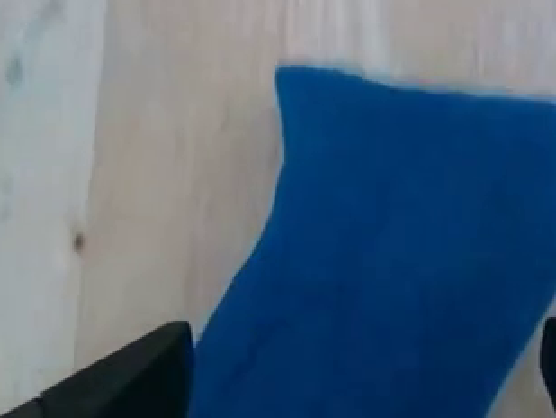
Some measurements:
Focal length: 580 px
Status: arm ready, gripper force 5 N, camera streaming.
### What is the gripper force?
5 N

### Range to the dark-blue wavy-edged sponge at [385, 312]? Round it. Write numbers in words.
Thirteen centimetres.

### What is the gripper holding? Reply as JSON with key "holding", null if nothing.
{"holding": null}

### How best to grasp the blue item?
Pinch a corner or edge gently

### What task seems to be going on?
Picking up or folding a cloth

